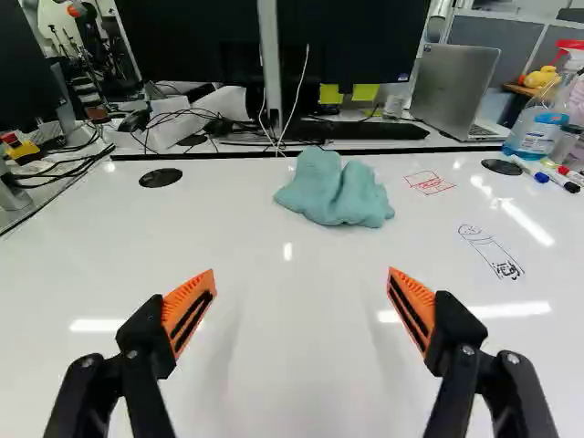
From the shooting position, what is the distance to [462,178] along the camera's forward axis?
50.2cm

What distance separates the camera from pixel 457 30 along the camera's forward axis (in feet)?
5.818

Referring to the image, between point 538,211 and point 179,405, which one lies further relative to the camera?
point 538,211

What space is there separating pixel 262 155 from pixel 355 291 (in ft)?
1.516

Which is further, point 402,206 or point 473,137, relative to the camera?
point 473,137

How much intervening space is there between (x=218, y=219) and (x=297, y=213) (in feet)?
0.448

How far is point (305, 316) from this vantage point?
0.818 ft

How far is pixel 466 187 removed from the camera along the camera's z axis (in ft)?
1.546

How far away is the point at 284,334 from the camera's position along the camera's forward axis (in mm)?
233

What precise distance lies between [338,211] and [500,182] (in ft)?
1.371

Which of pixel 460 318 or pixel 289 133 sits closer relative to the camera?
pixel 460 318

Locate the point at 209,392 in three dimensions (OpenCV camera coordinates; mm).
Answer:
(-81, 148, 193)

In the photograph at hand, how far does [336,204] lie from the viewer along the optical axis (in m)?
0.377

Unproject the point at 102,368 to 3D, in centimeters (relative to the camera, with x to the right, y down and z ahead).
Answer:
(-9.5, 6.8, 10.2)

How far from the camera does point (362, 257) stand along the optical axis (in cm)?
31.7

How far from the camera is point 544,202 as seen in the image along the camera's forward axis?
42.8cm

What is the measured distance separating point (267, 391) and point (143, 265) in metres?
0.226

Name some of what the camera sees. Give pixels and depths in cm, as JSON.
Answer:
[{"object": "small red drawing", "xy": [429, 182], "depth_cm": 48.3}, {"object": "towel", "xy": [336, 190], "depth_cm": 40.4}, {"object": "keyboard", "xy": [365, 131], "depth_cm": 65.0}, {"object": "laptop", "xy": [455, 91], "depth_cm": 63.2}, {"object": "black drawing", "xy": [492, 251], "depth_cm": 32.9}]
